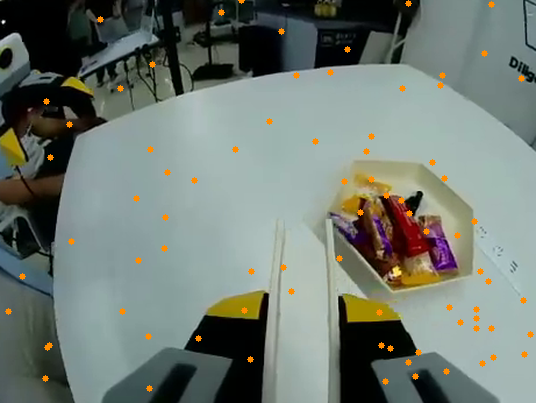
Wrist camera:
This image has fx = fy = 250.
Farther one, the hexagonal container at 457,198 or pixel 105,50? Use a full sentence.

Looking at the hexagonal container at 457,198 and pixel 105,50, the one further back is pixel 105,50.

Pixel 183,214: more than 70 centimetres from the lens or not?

Nope

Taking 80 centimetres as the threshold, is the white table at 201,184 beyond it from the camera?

Nope

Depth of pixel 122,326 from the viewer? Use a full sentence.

Pixel 122,326 appears at a camera distance of 21.5 centimetres.

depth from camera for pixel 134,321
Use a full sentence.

Looking through the camera, pixel 134,321 is about 22.0 centimetres away.

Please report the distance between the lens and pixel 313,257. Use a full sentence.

The distance from the camera to pixel 313,257 is 27.2 centimetres.

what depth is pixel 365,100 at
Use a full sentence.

The camera is separated from pixel 365,100 by 52.8 centimetres.

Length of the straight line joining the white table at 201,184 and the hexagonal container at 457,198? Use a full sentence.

The real-world distance between the white table at 201,184 and the hexagonal container at 457,198 is approximately 37.7 centimetres.

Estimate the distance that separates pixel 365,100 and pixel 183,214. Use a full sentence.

Taking depth into account, pixel 365,100 and pixel 183,214 are 48.5 centimetres apart.

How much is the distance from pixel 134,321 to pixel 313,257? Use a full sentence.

distance from pixel 134,321 to pixel 313,257 is roughly 21.9 centimetres

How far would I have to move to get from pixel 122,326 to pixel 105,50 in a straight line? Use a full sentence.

The 3D distance between pixel 122,326 and pixel 105,50 comes to 87.4 centimetres.

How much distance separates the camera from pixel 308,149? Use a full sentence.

The distance between the lens and pixel 308,149 is 39.9 centimetres.

